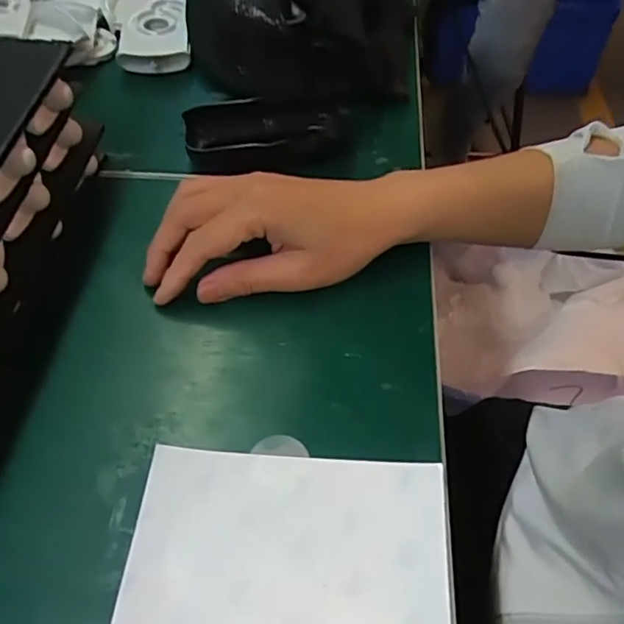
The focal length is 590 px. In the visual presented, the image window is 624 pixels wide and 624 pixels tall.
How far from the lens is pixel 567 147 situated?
372 mm

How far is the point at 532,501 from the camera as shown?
1.303ft

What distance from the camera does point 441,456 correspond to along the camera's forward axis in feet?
0.91

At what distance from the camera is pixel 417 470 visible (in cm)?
27.5

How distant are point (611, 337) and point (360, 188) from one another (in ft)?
2.94

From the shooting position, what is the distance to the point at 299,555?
0.26 meters

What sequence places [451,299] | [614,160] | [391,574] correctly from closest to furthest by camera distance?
[391,574] < [614,160] < [451,299]

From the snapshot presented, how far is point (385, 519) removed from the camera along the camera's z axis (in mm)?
264

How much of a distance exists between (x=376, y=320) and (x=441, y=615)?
150 mm

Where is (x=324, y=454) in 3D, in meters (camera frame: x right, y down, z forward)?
(0.006, 0.068, 0.282)

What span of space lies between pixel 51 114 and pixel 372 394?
248mm

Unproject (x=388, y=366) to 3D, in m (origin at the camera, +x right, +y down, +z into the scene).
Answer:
(0.040, 0.029, 0.313)

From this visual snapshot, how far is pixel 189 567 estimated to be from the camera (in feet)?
0.82

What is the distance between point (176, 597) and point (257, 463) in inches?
2.62

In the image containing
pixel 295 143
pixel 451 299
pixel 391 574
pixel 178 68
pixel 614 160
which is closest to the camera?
pixel 391 574

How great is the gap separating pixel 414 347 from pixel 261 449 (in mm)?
99

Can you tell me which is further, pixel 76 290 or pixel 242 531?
pixel 76 290

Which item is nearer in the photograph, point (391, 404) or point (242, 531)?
point (242, 531)

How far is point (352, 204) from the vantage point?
0.32 m

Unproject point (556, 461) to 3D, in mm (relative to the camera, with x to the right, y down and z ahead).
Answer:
(169, 103, 409)

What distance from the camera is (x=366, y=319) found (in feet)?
1.09

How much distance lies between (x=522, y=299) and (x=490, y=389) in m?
0.22

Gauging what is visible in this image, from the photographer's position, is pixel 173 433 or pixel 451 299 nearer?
pixel 173 433
